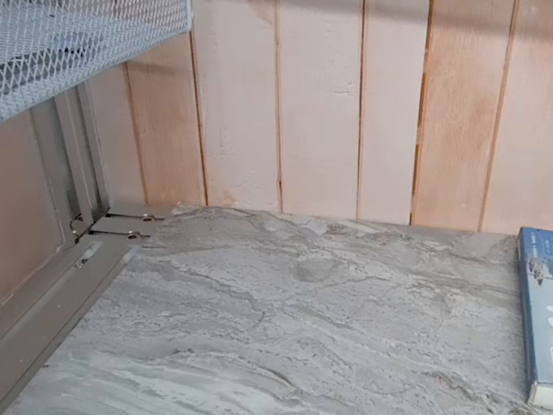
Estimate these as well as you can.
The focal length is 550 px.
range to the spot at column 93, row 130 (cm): 49
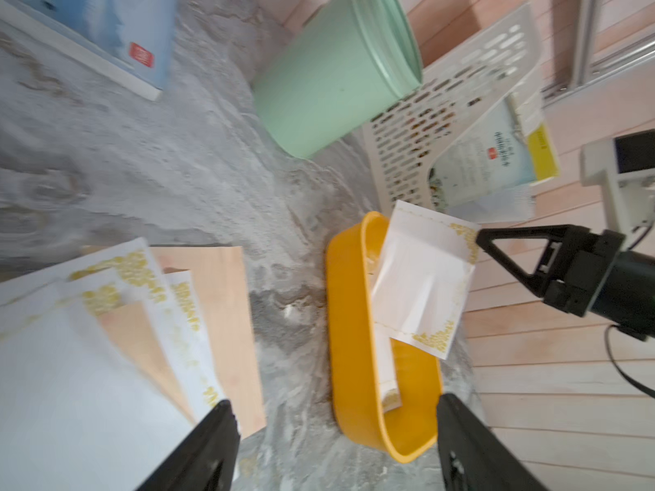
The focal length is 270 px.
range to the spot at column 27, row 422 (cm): 13
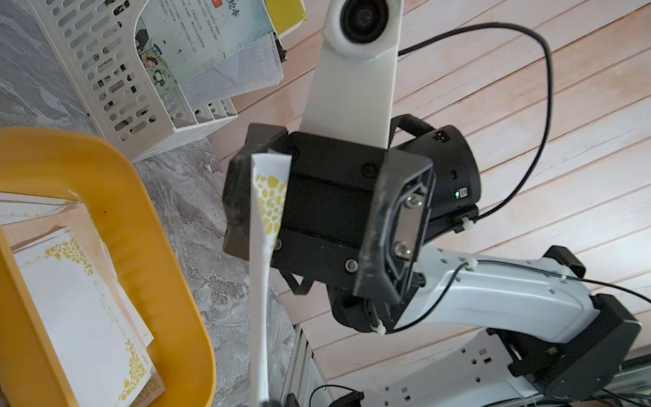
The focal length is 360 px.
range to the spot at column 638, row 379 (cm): 80
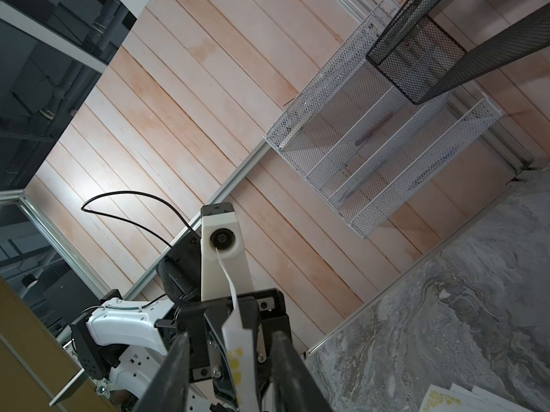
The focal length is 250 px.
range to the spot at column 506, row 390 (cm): 34
